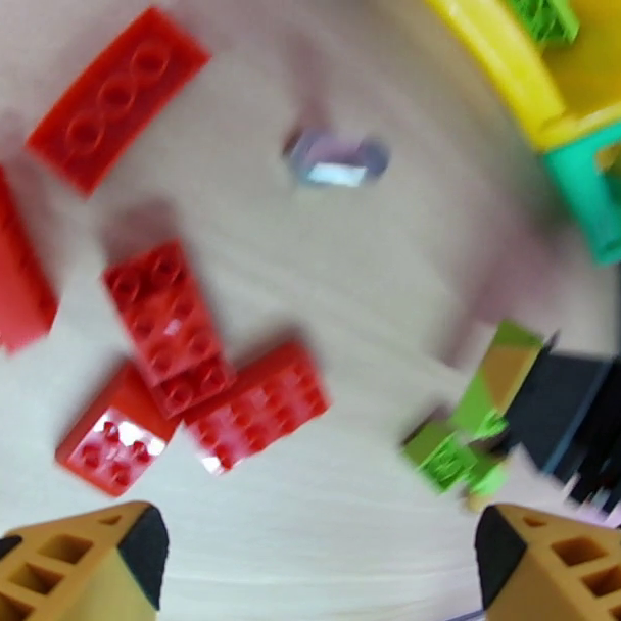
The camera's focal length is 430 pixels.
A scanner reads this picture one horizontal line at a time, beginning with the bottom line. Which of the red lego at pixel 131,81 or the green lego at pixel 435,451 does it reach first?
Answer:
the green lego
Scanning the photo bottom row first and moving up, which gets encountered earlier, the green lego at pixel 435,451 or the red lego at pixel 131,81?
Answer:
the green lego
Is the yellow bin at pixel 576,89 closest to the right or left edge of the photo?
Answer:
right
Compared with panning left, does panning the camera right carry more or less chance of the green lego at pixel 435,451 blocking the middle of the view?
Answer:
more
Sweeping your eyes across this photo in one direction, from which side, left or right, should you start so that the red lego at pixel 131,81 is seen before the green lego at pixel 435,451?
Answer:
left
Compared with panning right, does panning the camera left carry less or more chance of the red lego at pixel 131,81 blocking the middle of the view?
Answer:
more
